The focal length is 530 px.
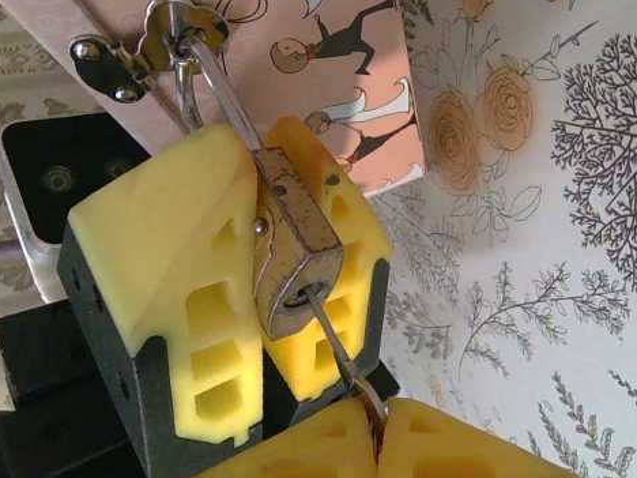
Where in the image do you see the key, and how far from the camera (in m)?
[335, 352], 0.102 m

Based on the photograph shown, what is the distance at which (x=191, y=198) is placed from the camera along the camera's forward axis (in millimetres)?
95

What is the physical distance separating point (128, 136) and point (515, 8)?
0.129 meters

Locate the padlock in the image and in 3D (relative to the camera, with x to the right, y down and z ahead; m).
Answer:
(290,258), at (-0.005, 0.003, 0.092)

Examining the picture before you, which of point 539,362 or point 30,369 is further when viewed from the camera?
point 539,362

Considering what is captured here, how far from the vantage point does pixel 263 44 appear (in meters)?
0.139

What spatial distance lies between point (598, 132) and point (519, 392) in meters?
0.108

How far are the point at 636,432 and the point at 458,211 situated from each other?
0.102 m

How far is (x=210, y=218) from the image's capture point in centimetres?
9.3

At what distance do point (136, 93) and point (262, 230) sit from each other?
0.215 feet

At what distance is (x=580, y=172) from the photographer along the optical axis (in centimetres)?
13.5

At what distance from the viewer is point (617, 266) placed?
129 mm

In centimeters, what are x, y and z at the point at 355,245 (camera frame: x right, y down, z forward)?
(0.8, 0.1, 11.6)

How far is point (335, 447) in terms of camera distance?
0.074m

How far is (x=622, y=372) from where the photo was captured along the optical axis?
0.136 meters

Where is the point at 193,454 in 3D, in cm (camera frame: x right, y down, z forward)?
(-2.5, 4.4, 11.3)

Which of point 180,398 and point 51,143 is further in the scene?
point 51,143

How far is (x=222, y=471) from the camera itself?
0.229 feet

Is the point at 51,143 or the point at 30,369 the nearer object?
the point at 30,369
